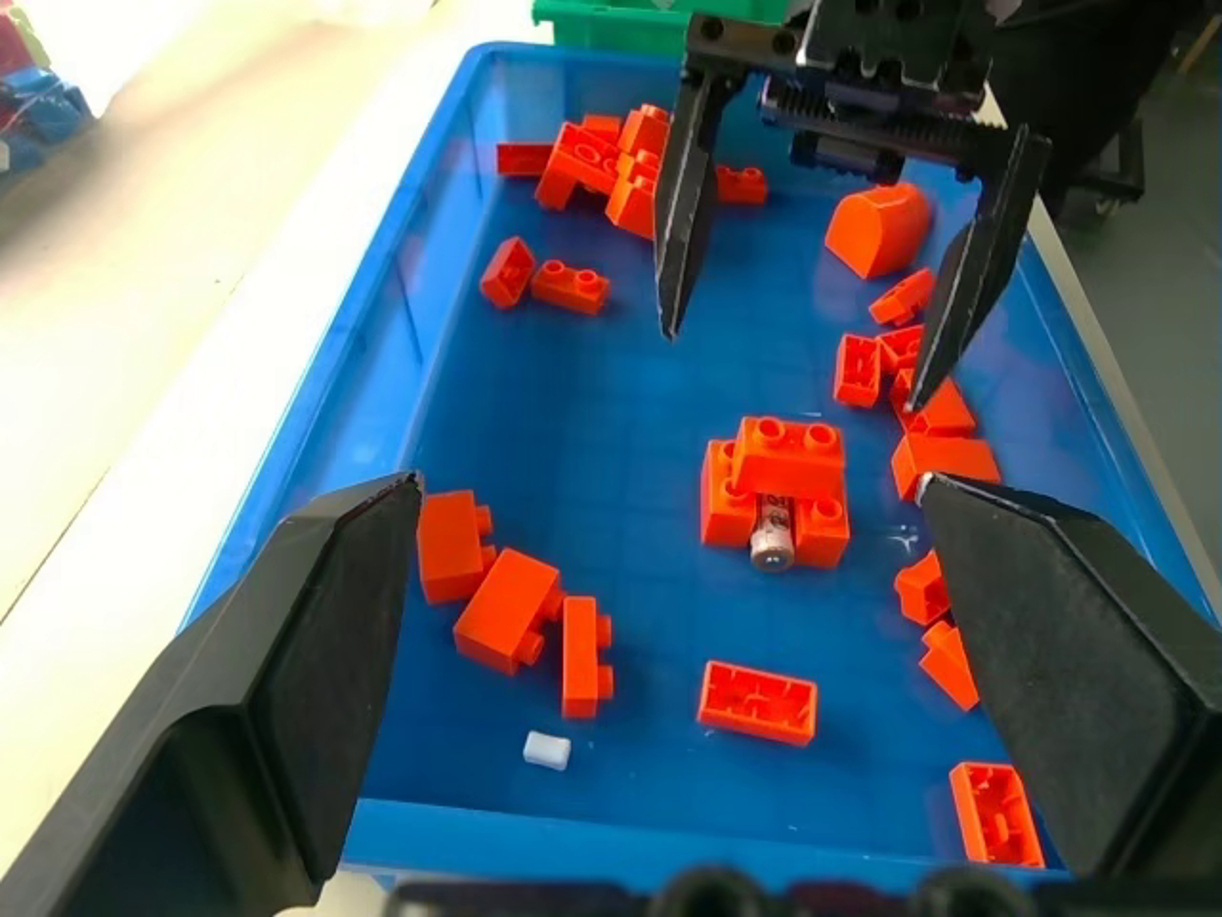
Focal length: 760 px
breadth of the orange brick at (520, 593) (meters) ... 0.020
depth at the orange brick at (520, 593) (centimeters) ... 20.7
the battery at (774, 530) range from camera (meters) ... 0.229
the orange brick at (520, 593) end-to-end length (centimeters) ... 3.1
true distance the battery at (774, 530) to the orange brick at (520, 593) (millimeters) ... 79
